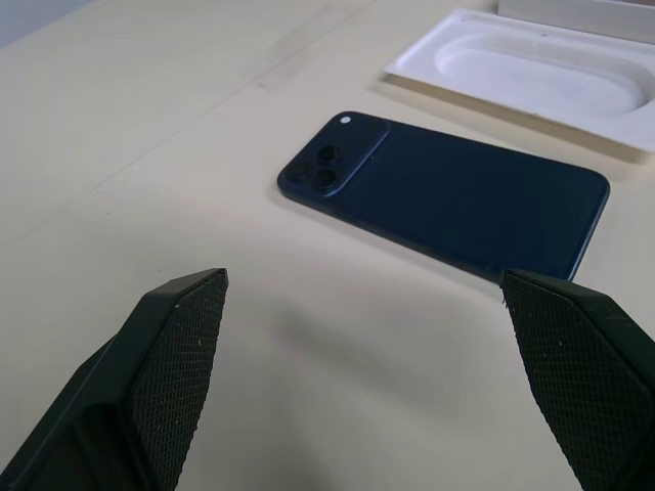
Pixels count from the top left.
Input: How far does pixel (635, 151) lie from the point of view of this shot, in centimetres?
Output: approx. 19.0 centimetres
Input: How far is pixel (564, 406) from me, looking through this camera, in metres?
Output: approx. 0.075 metres
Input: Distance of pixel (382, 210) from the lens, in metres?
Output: approx. 0.195 metres
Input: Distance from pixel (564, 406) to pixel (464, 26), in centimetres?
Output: approx. 28.2 centimetres
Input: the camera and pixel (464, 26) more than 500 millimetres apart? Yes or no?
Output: no
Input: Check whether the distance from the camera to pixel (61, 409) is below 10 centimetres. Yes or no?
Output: yes
